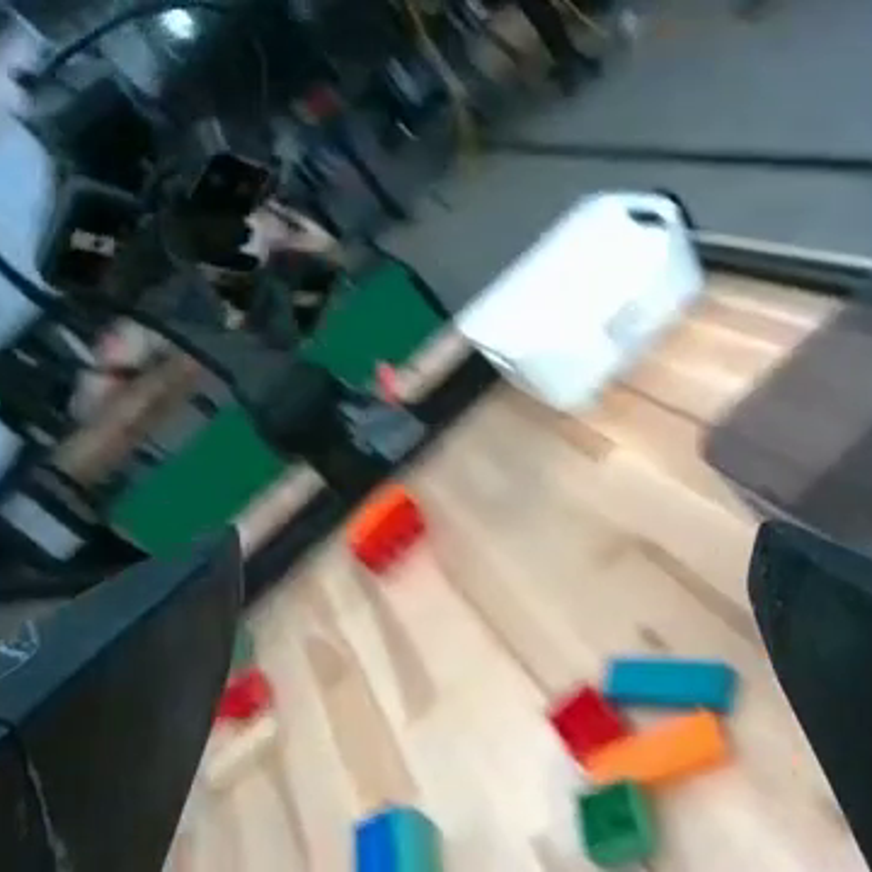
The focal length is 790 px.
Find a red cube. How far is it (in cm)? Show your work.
Location: (584, 718)
Edge pixels: (570, 695), (603, 746)
Apparent span = sqrt((603 - 570)^2 + (746 - 695)^2) = 61 px
Actual span: about 3.1 cm
Distance = focal length * actual span / apparent span = 790 * 3.1 / 61 = 40.1 cm
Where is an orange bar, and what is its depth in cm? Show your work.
Location: (677, 749)
Edge pixels: (590, 776), (724, 731)
Apparent span = sqrt((724 - 590)^2 + (776 - 731)^2) = 141 px
Actual span: about 6.8 cm
Distance = focal length * actual span / apparent span = 790 * 6.8 / 141 = 38.1 cm
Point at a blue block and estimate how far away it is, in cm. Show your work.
Location: (662, 681)
Edge pixels: (607, 678), (735, 689)
Apparent span = sqrt((735 - 607)^2 + (689 - 678)^2) = 128 px
Actual span: about 6.6 cm
Distance = focal length * actual span / apparent span = 790 * 6.6 / 128 = 40.7 cm
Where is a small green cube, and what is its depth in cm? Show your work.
Location: (618, 827)
Edge pixels: (583, 831), (652, 817)
Apparent span = sqrt((652 - 583)^2 + (831 - 817)^2) = 70 px
Actual span: about 3.2 cm
Distance = focal length * actual span / apparent span = 790 * 3.2 / 70 = 36.1 cm
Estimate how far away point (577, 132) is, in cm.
323.7
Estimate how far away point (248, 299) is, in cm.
51.3
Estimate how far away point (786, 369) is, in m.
0.44
